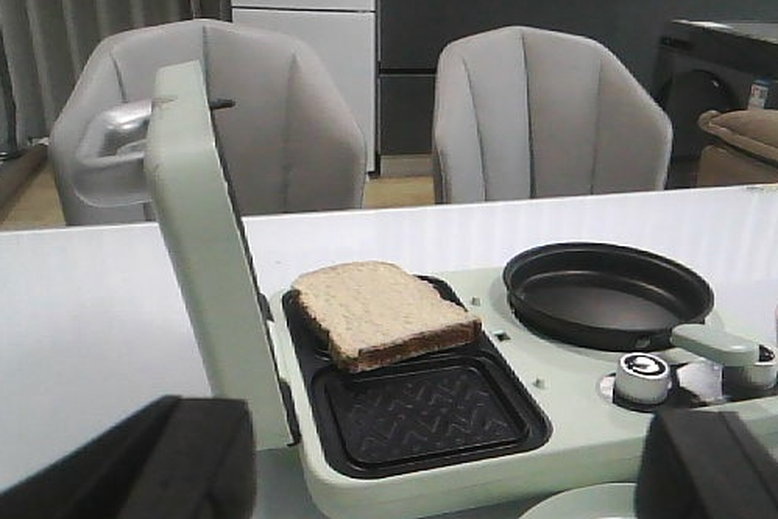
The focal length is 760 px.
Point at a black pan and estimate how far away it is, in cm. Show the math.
Pixel: (599, 296)
Opposite edges: (509, 296), (713, 296)
Size in the image = 713 - 509 = 204 px
Actual size: about 16.5 cm
Depth = focal length * actual size / size in the image = 760 * 16.5 / 204 = 61.5 cm
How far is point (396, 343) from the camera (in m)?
0.510
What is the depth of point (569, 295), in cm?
64.0
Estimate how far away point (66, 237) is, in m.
0.840
